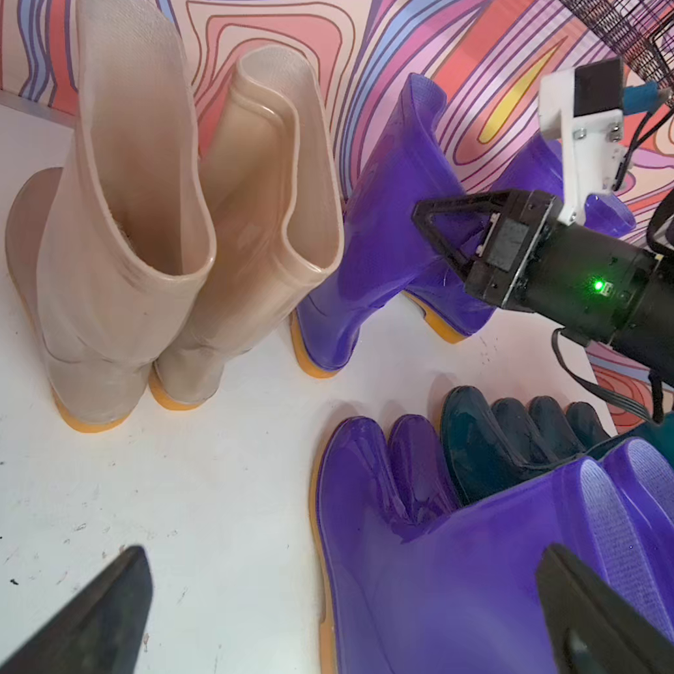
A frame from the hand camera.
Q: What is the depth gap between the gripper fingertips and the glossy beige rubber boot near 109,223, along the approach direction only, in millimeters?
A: 97 mm
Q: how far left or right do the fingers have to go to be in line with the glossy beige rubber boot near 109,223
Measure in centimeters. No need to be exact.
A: 9 cm to the left
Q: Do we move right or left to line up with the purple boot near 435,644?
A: right
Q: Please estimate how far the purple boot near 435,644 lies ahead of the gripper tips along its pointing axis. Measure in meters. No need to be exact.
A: 0.11 m
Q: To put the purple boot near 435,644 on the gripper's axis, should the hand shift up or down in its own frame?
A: down
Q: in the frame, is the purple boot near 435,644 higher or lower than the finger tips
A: lower
